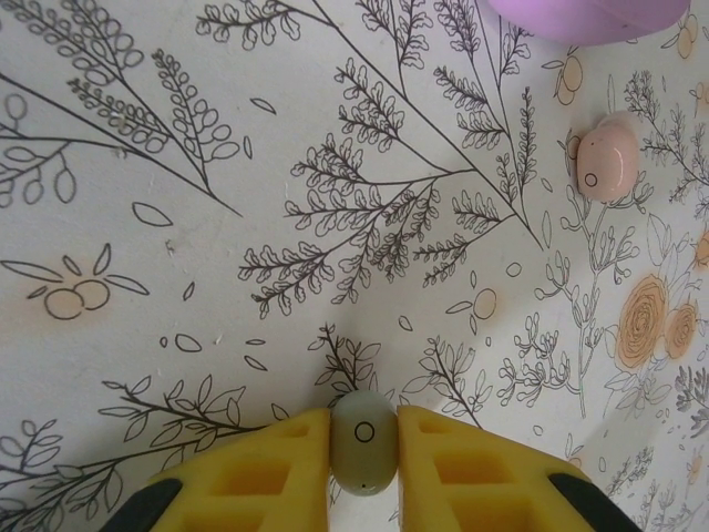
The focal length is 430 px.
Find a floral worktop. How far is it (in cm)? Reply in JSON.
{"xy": [222, 222], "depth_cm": 7.7}
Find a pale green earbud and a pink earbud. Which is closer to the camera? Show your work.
Pale green earbud: pixel (362, 442), depth ≈ 8.8 cm
Pink earbud: pixel (606, 159), depth ≈ 12.1 cm
Compare the depths: 8.8 < 12.1
Answer: pale green earbud
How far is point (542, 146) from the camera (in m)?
0.120
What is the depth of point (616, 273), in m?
0.155
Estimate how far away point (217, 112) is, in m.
0.073
